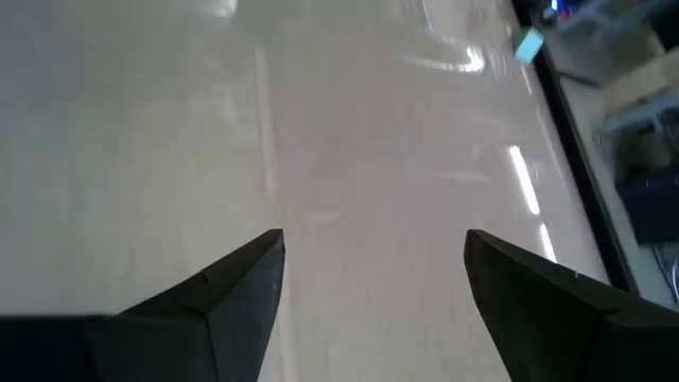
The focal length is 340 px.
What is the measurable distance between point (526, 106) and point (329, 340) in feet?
1.378

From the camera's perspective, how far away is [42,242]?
182mm

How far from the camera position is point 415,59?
38.9 centimetres

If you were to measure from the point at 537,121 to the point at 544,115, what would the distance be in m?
0.028

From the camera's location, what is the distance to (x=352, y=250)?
10.62 inches

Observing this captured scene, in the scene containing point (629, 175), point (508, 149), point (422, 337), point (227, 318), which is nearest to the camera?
point (227, 318)

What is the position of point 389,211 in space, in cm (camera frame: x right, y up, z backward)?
(4.5, -1.9, -30.0)

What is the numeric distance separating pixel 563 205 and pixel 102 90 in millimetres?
500

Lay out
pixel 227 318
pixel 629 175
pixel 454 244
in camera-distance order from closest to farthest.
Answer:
pixel 227 318, pixel 454 244, pixel 629 175

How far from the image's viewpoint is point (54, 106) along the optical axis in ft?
0.672

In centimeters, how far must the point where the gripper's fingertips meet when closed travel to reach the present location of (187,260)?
14.9

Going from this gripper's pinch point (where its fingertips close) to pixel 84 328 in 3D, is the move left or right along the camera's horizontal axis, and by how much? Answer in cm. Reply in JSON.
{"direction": "left", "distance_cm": 3.6}

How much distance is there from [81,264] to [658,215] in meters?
3.156

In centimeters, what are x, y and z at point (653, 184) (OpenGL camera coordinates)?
(219.5, 4.3, -237.9)

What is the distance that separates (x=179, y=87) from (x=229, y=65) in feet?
0.149

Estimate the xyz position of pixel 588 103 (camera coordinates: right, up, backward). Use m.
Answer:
(1.967, 0.683, -2.685)

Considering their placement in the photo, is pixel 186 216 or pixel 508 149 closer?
pixel 186 216

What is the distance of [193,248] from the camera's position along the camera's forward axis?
21.6 cm

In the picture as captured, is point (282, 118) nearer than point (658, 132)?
Yes

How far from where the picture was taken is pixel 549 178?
1.454ft

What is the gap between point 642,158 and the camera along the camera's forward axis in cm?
265.3

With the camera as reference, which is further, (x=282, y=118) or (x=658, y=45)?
(x=658, y=45)

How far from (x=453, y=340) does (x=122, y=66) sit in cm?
32.7

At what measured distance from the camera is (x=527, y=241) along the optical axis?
37.9cm

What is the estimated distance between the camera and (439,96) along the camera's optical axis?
389 mm

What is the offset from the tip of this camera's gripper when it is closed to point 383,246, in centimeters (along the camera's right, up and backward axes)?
(2.7, -2.8, -17.6)

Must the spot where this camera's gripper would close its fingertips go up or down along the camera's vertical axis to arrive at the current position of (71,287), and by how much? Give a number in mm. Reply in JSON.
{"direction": "down", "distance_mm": 33}
